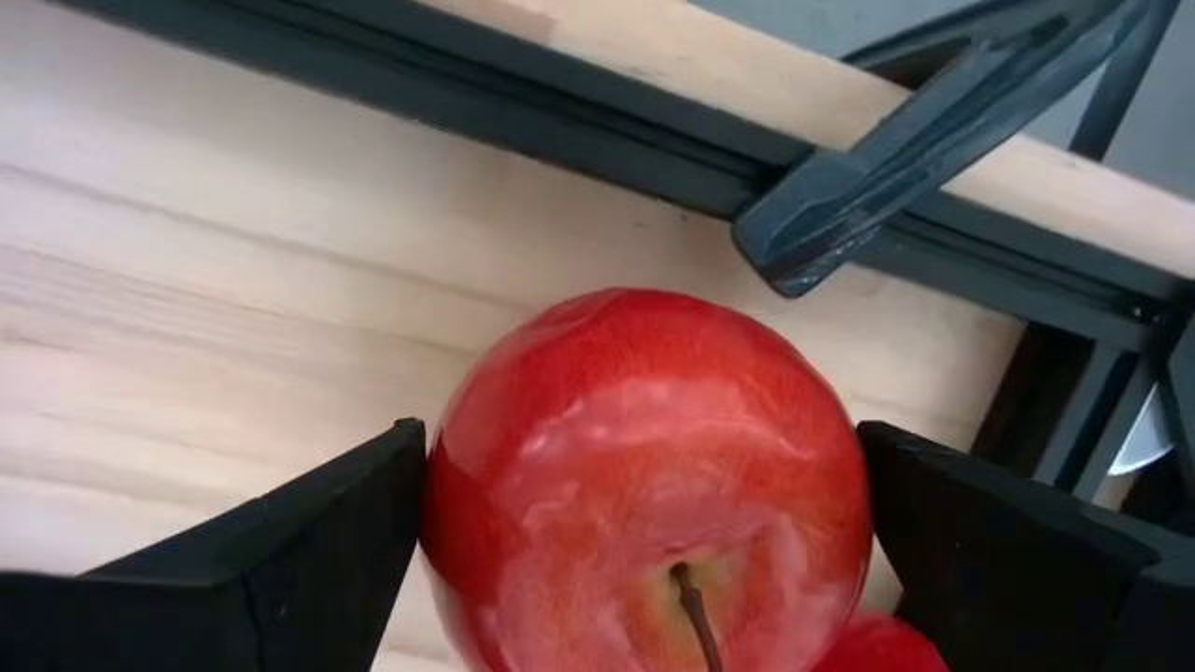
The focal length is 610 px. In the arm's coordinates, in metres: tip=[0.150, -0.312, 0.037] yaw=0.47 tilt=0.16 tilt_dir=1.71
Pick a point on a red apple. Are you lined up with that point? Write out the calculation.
Red apple: pixel (635, 448)
Going straight down, the gripper lands at: (651, 441)
Offset right in the image ≈ -0.006 m
Offset up in the image ≈ 0.010 m
Image right, in the arm's axes = (cos(yaw), sin(yaw)) = (cos(0.47), sin(0.47)) = (0.892, 0.453)
Image up, in the arm's axes = (-sin(yaw), cos(yaw)) = (-0.453, 0.892)
Move = offset right * image right + offset up * image up = -0.006 * (0.892, 0.453) + 0.010 * (-0.453, 0.892) = (-0.010, 0.006) m
Target = tip + move = (0.150, -0.312) + (-0.010, 0.006) = (0.140, -0.306) m
Distance to move = sqrt((-0.010)^2 + 0.006^2) = 0.012 m
Lined up (within 0.02 m)? 0.012 < 0.02, so yes
